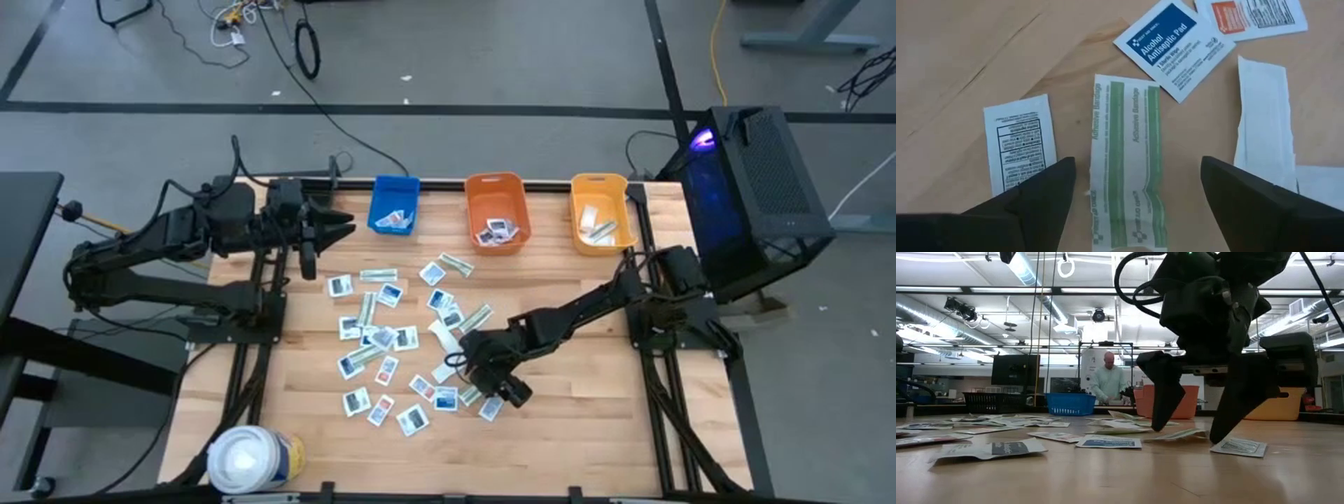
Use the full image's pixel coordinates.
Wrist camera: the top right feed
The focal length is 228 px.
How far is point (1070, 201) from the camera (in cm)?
10.0
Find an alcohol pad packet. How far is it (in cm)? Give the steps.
Pixel: (1174, 45)
Endpoints: (1144, 15), (1208, 74)
Apparent size = √((1208 − 1144)² + (74 − 15)²) = 87 px
Real size ≈ 4.9 cm
Depth = focal length × real size / apparent size = 228 × 4.9 / 87 = 12.8 cm
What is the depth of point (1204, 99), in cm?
12.2
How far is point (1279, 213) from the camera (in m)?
0.061
